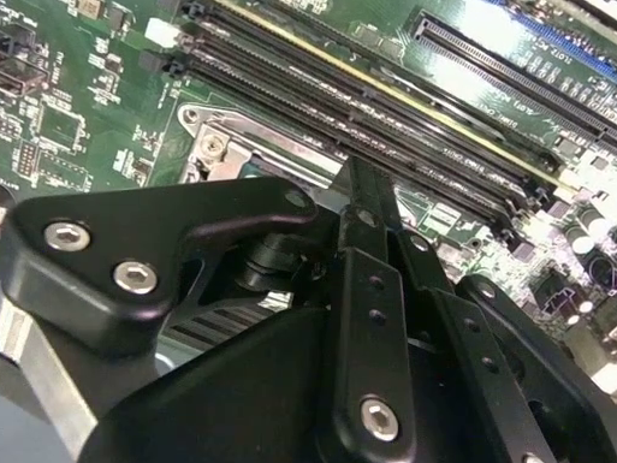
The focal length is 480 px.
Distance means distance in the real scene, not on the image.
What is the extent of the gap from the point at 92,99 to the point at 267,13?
0.252ft

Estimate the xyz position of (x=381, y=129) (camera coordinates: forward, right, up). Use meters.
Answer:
(0.176, 0.027, 0.038)

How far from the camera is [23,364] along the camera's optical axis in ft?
0.252

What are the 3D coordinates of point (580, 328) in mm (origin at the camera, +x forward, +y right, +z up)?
(212, 124, -44)

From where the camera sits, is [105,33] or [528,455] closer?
[528,455]

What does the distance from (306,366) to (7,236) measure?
4.9cm

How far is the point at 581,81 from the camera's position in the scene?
0.161m

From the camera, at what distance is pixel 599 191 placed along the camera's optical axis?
0.597 feet

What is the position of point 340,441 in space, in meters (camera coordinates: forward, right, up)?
(0.062, 0.004, -0.027)

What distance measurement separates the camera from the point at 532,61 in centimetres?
15.9

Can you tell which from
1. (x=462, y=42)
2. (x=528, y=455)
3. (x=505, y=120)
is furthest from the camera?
(x=505, y=120)

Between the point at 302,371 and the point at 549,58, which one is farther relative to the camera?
the point at 549,58

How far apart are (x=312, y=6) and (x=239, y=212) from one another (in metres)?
0.093

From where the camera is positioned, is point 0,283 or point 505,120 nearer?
point 0,283

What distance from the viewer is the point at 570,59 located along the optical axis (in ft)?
0.518

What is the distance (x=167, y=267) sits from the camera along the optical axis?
0.079 m

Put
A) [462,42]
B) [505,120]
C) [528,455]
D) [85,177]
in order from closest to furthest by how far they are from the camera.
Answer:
[528,455] < [462,42] < [505,120] < [85,177]

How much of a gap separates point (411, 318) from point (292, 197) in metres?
0.040

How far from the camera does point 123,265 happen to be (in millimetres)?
75

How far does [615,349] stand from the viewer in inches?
7.84

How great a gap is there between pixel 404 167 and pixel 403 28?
0.051 m

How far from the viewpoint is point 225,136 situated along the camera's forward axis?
0.180 meters

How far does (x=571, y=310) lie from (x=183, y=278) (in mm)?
175
